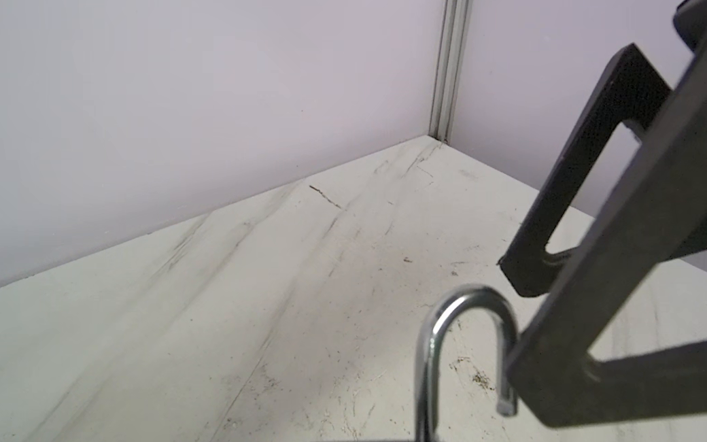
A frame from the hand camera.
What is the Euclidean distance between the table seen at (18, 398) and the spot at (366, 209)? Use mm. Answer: about 402 mm
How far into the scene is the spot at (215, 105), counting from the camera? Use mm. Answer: about 570 mm
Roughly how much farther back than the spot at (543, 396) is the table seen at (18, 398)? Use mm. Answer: about 280 mm
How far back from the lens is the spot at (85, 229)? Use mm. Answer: about 527 mm
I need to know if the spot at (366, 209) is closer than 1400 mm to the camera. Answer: yes
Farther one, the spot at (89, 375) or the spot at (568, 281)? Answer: the spot at (89, 375)
